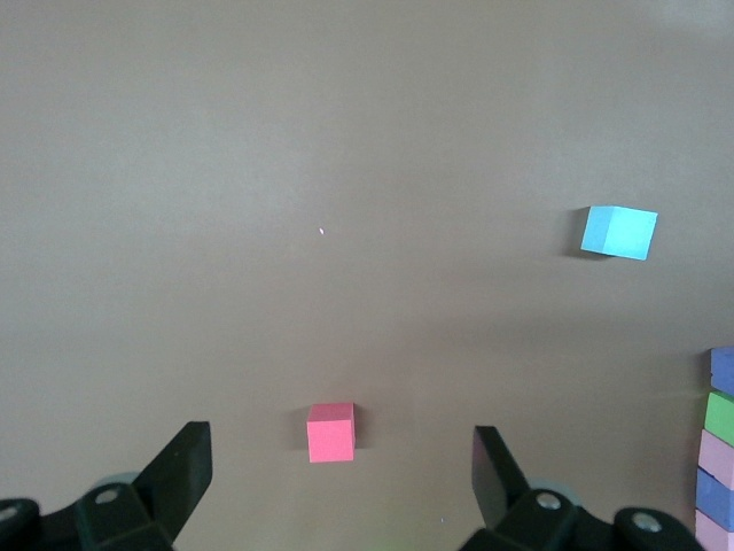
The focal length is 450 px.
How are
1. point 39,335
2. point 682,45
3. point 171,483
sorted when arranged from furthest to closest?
point 39,335 → point 682,45 → point 171,483

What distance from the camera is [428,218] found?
61.8 centimetres

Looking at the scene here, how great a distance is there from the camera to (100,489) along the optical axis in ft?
0.348

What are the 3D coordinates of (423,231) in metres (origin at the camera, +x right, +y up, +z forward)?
(0.074, 0.068, 0.620)

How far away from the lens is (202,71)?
58.6 cm

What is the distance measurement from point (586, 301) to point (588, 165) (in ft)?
0.624

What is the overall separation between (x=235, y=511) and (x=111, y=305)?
1.190ft

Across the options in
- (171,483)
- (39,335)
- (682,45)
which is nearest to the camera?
(171,483)

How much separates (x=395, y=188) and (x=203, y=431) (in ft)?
1.655

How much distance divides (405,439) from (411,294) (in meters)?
0.221

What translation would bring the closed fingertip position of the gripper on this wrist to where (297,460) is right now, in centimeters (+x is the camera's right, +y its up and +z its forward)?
(-10.0, -21.1, 50.6)

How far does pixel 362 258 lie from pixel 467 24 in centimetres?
33.9

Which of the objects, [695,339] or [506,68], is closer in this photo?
[506,68]

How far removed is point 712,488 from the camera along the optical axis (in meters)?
0.650

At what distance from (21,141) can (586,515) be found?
0.759 metres

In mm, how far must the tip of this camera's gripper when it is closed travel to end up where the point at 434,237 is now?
484

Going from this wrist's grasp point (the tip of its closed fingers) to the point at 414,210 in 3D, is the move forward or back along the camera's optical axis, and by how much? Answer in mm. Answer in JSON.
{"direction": "forward", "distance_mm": 452}

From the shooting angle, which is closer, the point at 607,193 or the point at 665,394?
the point at 607,193

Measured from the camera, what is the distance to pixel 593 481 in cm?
67.9

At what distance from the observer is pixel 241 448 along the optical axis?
0.667 m

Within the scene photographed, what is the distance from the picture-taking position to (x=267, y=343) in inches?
25.31

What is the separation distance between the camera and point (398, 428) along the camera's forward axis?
664 mm

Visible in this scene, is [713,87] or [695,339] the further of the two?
[695,339]

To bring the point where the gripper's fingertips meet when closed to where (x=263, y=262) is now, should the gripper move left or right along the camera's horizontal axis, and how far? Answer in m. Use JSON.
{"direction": "left", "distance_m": 0.141}

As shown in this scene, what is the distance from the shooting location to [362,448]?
668 millimetres

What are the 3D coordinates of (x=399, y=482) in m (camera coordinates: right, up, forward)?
(0.044, -0.309, 0.677)

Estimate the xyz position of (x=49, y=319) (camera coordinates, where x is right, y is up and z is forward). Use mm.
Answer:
(-462, -57, 634)
